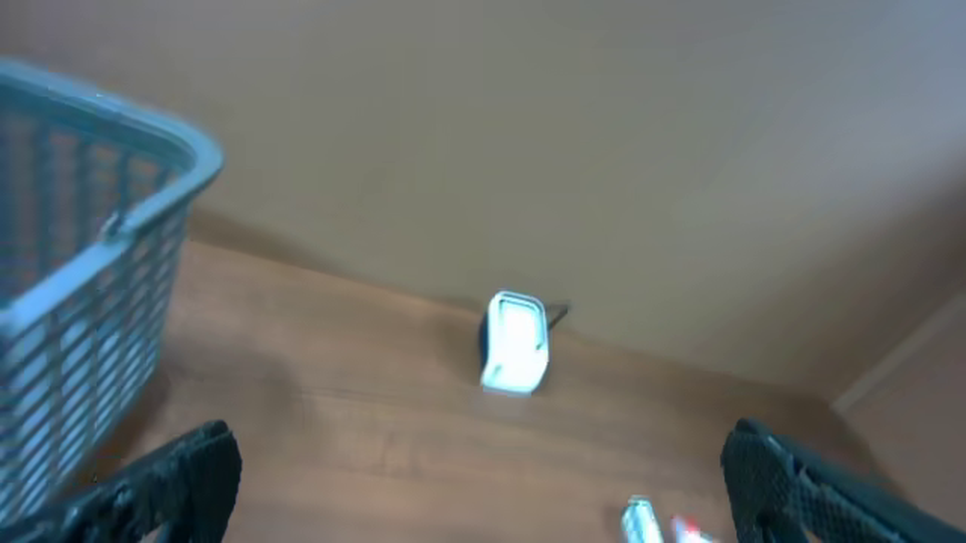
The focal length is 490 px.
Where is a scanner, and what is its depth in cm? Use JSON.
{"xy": [513, 343], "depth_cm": 70.7}
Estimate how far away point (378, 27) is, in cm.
59.0
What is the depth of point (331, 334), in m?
0.687
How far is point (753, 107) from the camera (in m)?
0.672
